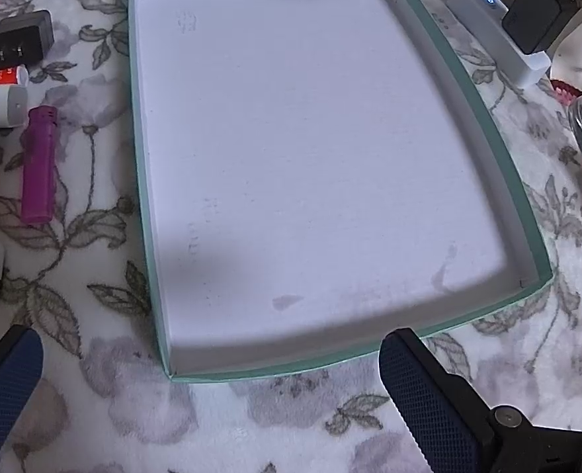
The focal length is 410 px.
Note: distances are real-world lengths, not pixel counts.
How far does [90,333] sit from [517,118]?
0.349 metres

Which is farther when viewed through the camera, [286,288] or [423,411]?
[286,288]

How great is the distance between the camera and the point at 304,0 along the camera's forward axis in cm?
29.4

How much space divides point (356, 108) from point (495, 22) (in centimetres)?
19.0

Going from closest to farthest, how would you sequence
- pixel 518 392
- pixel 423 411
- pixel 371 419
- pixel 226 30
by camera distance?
pixel 423 411, pixel 371 419, pixel 518 392, pixel 226 30

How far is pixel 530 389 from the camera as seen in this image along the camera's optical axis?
221 millimetres

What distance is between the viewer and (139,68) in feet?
0.743

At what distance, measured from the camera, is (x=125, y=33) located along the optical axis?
0.255 m

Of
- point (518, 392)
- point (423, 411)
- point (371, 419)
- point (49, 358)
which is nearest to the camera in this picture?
point (423, 411)

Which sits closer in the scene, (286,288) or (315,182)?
(286,288)

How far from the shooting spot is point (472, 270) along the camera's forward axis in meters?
0.237

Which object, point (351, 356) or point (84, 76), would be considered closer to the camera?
point (351, 356)

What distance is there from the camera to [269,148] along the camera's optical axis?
0.237 meters

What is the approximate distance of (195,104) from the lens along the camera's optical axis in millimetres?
239

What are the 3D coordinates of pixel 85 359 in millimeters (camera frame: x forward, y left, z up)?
(179, 100, -64)

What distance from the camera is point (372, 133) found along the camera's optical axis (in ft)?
0.841

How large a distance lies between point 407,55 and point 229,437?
29.0cm

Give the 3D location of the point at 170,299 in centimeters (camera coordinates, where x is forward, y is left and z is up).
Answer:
(19.7, 6.0, -3.2)

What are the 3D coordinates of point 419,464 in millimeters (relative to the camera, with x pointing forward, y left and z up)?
(193, -77, -124)

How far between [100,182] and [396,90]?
21.0 centimetres

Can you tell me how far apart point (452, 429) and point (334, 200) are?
169 mm

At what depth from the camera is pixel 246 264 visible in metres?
0.211

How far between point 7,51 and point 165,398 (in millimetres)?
234
